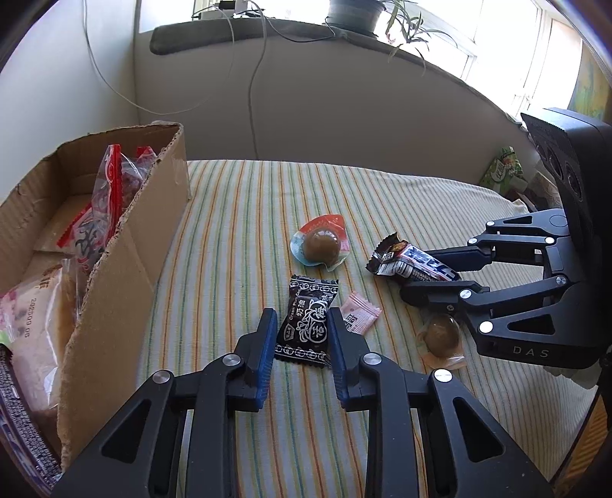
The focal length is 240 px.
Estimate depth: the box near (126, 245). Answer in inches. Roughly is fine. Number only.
3
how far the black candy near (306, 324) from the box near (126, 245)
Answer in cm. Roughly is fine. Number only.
9
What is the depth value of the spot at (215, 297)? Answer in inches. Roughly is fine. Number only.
5
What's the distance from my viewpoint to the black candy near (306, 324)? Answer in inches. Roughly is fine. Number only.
5
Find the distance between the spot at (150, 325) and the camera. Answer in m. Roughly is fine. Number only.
0.11
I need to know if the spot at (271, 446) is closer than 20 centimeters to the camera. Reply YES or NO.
YES
